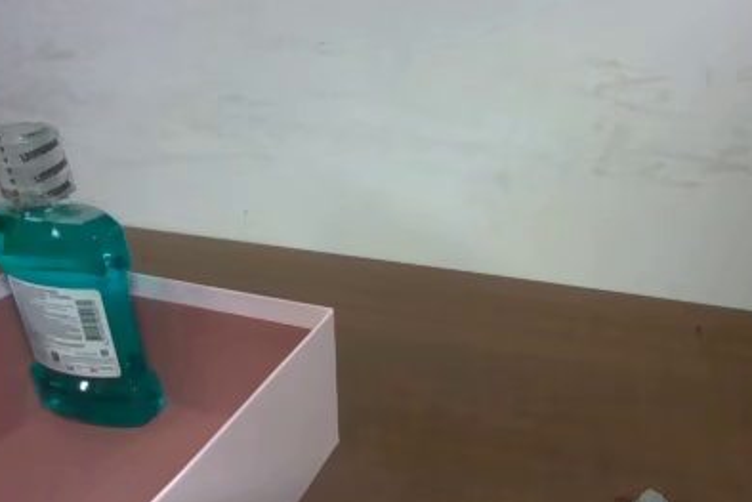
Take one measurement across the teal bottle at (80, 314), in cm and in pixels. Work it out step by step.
Physical size ≈ 17.3 cm
Edge pixels: (13, 124), (120, 424)
Size in the image = sqrt((120 - 13)^2 + (424 - 124)^2) = 319 px
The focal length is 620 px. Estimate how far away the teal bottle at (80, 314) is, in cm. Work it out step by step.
Depth = focal length * physical size / size in the image = 620 * 17.3 / 319 = 33.6 cm
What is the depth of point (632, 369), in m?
0.489
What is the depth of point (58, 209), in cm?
31.5
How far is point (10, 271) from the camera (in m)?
0.326
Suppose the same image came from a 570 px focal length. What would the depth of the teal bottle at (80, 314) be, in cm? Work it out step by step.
Depth = focal length * physical size / size in the image = 570 * 17.3 / 319 = 30.9 cm
